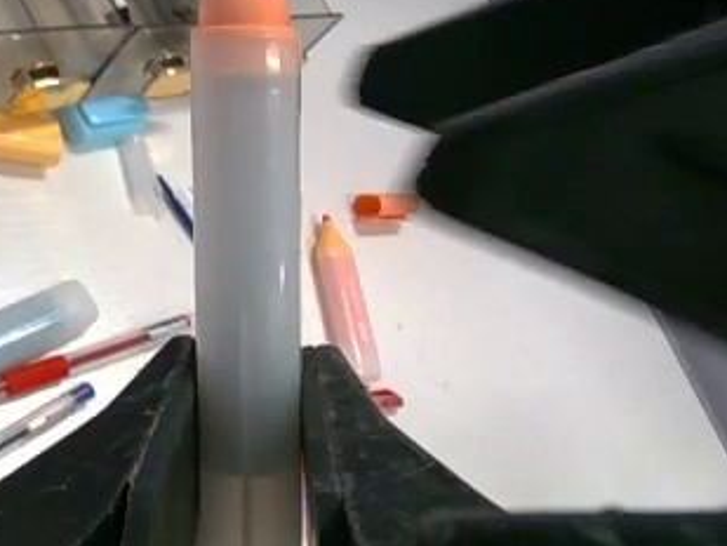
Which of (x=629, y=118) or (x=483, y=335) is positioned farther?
(x=483, y=335)

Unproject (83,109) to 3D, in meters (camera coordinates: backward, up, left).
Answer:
(-0.438, 0.080, 0.137)

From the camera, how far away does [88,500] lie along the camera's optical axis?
0.265ft

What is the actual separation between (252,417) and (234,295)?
0.016m

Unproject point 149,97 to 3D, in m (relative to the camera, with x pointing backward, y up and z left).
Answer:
(-0.482, 0.093, 0.114)

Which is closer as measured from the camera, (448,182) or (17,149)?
(448,182)

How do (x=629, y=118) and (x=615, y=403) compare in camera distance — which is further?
(x=615, y=403)

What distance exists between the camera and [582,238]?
0.447 feet

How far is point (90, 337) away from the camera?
402 millimetres

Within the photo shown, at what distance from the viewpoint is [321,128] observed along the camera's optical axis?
22.97 inches

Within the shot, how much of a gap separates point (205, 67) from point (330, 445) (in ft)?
0.168

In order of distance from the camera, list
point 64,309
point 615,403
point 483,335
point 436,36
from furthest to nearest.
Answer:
point 615,403 → point 483,335 → point 64,309 → point 436,36

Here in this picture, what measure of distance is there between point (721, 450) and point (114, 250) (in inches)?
20.32

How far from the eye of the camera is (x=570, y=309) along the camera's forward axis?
0.680 meters

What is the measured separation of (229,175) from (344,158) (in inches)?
18.59

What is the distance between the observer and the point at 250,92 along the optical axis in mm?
115

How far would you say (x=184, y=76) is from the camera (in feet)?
1.569

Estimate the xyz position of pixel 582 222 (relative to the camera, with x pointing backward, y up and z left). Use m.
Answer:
(-0.136, 0.007, -0.031)

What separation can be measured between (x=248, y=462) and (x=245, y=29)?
0.179ft

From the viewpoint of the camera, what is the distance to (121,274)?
428 millimetres

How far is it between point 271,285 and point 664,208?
58mm

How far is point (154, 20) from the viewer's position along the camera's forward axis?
0.517 metres

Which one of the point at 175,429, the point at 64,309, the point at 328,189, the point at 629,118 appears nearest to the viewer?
the point at 175,429
